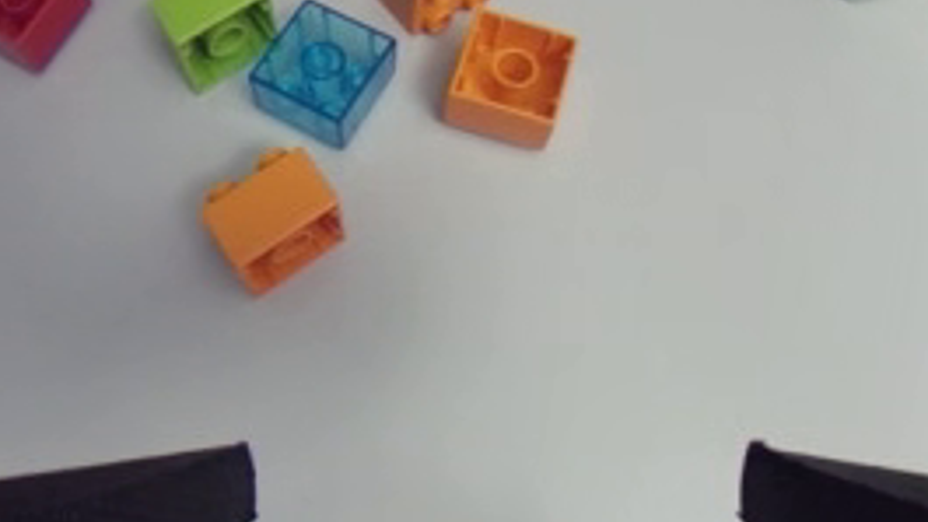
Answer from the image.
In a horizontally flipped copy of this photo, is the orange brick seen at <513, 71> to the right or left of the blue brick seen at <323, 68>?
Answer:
left
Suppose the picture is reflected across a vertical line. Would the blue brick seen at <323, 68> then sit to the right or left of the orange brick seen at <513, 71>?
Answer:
right
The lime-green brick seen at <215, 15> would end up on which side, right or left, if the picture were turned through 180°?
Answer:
right
